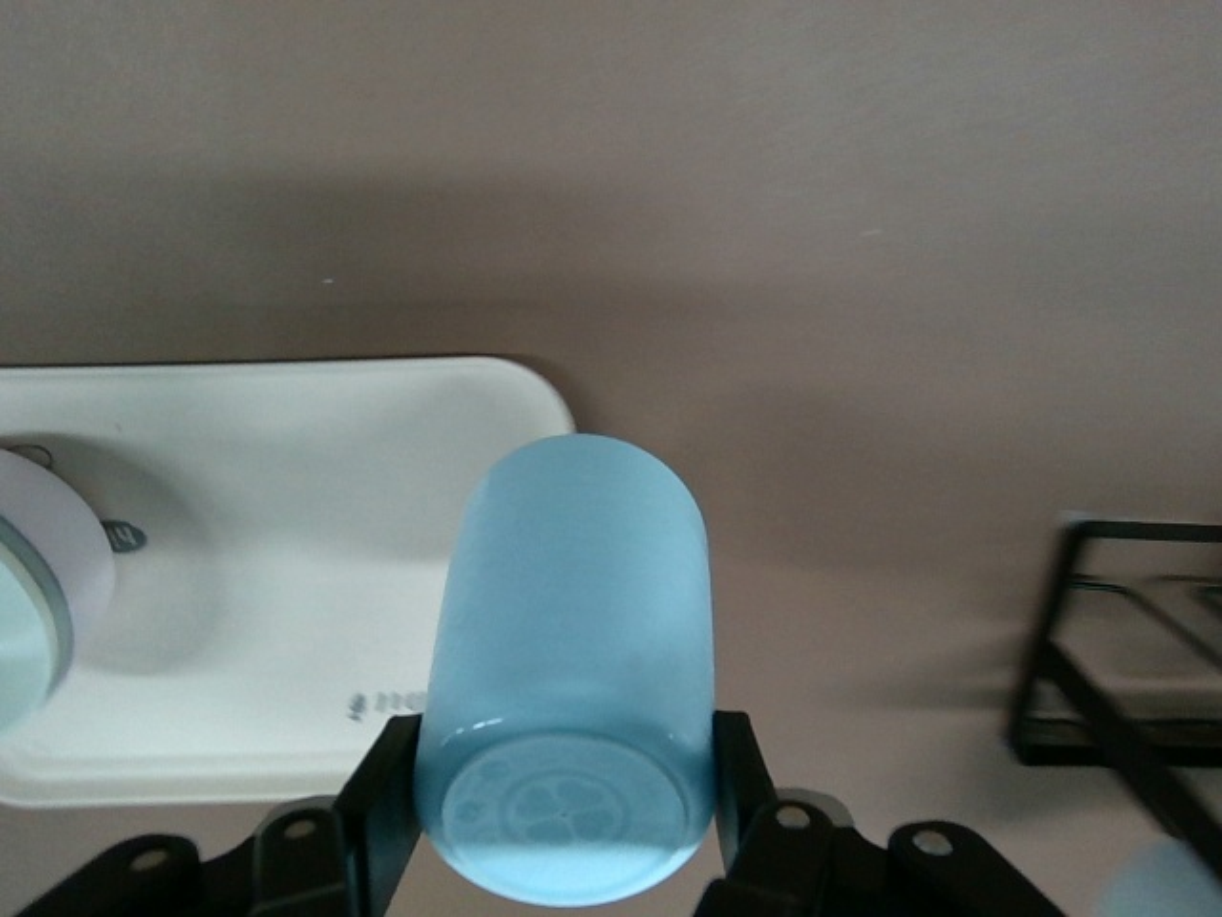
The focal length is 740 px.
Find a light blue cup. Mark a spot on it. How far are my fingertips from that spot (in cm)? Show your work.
Where the fingertips would meet: pixel (570, 746), depth ≈ 16.4 cm
Light blue cup: pixel (566, 755), depth ≈ 12.4 cm
Forward = object depth − fingertip depth = 12.4 − 16.4 = -4.0 cm
Right of the fingertips ≈ 0.2 cm
Down from the fingertips ≈ -1.4 cm
Straight-line distance = √(forward² + right² + down²) = √((-4.0)² + 0.2² + (-1.4)²) = 4.2 cm
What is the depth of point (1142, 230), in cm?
27.6
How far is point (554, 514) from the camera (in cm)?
16.5
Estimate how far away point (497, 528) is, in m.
0.168
